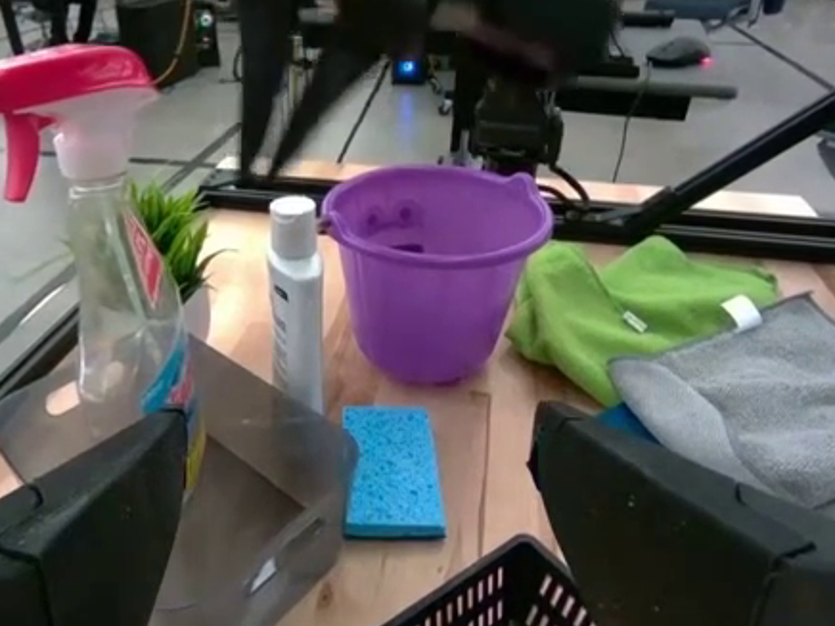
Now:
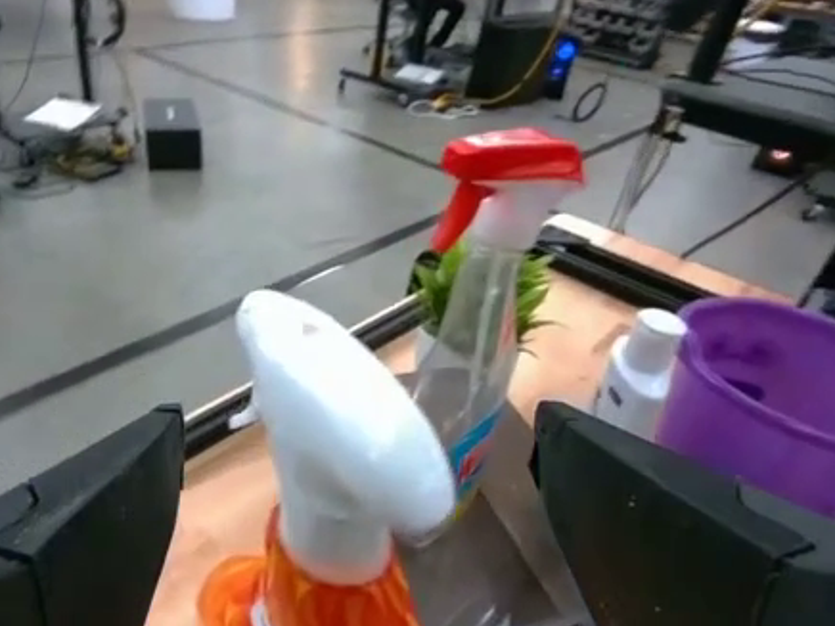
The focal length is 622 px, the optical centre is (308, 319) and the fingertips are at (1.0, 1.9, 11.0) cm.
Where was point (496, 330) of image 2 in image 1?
[135, 268]
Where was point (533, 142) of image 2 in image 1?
[72, 53]
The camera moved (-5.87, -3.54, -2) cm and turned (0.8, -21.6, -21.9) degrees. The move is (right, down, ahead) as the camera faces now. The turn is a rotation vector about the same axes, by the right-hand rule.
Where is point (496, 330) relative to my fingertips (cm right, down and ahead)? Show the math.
Match in image 1: (135, 268)
Lens distortion: small
Without the rotation = (135, 268) rotated by (-0.8, 21.6, 21.9) degrees = (397, 263)
Disparity in x = 397 - 496 = -99 px
Pixels from centre = 397 - 308 = 89 px
Depth = (focal length × move right - pixels from centre × move ahead) / disparity = (622 × (-5.87) - 89 × (-2)) / (-99) = (-3651.14 - (-178)) / (-99) = -3473.14 / (-99) = 35.1 cm
Right of the camera = (x - centre x) × depth / focal length = (496 - 308) × 35.1 / 622 = 10.6 cm
Down from the camera = (y - centre y) × depth / focal length = (330 - 319) × 35.1 / 622 = 0.6 cm
Offset = (right, down, depth) - fingertips = (10.6, 0.6, 35.1) - (1.0, 1.9, 11.0) = (9.6, -1.3, 24.1) cm
Would the fingertips close on that exact spot? no
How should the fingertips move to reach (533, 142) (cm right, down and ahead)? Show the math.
Match in image 1: (72, 53)
Lens distortion: small
Without the rotation = (72, 53) rotated by (-0.8, 21.6, 21.9) degrees = (420, 50)
Disparity in x = 420 - 533 = -113 px
Pixels from centre = 420 - 308 = 112 px
Depth = (focal length × move right - pixels from centre × move ahead) / disparity = (622 × (-5.87) - 112 × (-2)) / (-113) = (-3651.14 - (-224)) / (-113) = -3427.14 / (-113) = 30.3 cm
Right of the camera = (x - centre x) × depth / focal length = (533 - 308) × 30.3 / 622 = 11.0 cm
Down from the camera = (y - centre y) × depth / focal length = (142 - 319) × 30.3 / 622 = -8.6 cm
Offset = (right, down, depth) - fingertips = (11.0, -8.6, 30.3) - (1.0, 1.9, 11.0) = (10.0, -10.5, 19.3) cm
Would the fingertips close on that exact spot? no
